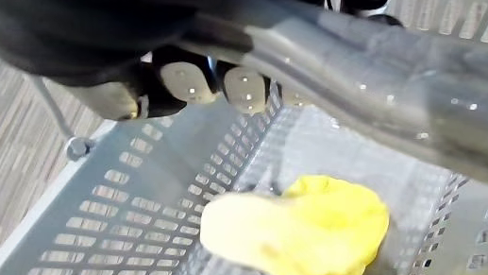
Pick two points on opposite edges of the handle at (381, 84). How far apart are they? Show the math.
True size ≈ 2.4 cm
Edges: (365, 134), (400, 28)
Size in pixels = √((400 − 365)² + (134 − 28)²) = 112 px
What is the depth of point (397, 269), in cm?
26.0
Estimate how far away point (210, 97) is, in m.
0.095
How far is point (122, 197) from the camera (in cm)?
24.1
